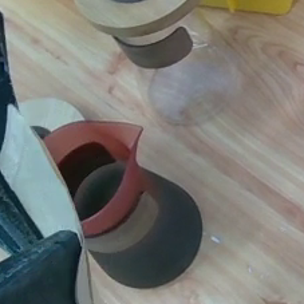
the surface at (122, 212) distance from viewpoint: 36.3 centimeters
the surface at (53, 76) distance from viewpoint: 59.0 centimeters
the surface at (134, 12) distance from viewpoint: 38.9 centimeters
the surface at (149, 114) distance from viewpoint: 53.0 centimeters
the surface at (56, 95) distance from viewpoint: 57.8 centimeters
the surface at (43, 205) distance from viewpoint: 19.7 centimeters
